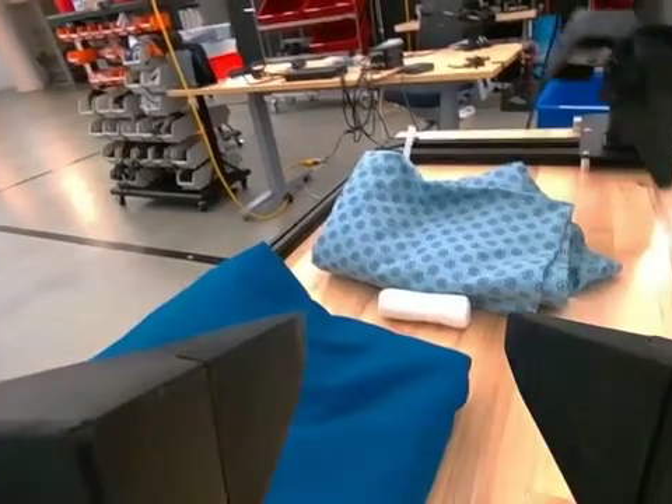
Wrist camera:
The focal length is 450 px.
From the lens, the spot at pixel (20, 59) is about five thousand two hundred sixty-six millimetres away.
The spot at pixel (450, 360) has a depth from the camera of two hundred ninety-six millimetres.
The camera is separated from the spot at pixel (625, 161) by five hundred eighty-five millimetres.
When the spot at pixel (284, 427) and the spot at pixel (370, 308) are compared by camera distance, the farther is the spot at pixel (370, 308).
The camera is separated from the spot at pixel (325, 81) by two thousand thirty-nine millimetres.
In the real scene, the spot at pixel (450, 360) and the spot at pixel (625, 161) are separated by four hundred seventy-one millimetres, point to point.
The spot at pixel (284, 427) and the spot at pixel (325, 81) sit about two thousand one hundred seven millimetres from each other.
